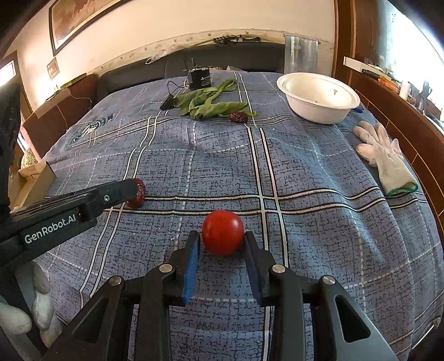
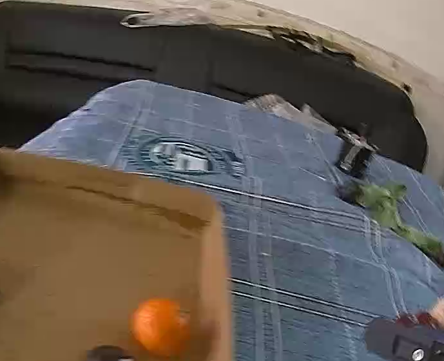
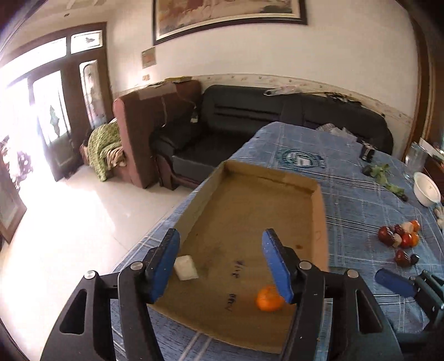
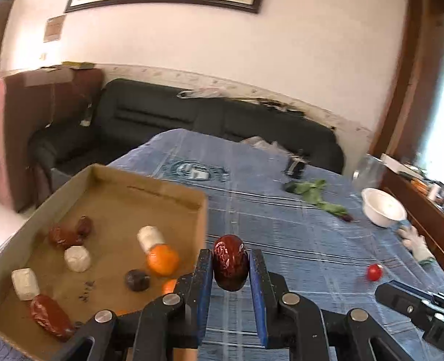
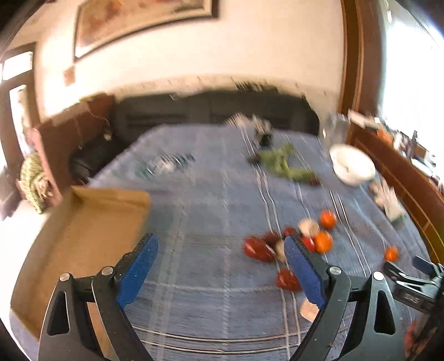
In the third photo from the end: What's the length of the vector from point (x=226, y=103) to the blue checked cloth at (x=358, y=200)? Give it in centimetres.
142.6 cm

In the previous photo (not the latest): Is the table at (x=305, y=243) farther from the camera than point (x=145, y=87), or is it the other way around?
point (x=145, y=87)

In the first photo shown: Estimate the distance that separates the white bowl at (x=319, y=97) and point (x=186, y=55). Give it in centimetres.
112.5 cm

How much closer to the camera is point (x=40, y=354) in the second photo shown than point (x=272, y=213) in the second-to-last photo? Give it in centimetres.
23.2 cm

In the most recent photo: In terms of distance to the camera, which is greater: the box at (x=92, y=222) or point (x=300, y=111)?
point (x=300, y=111)

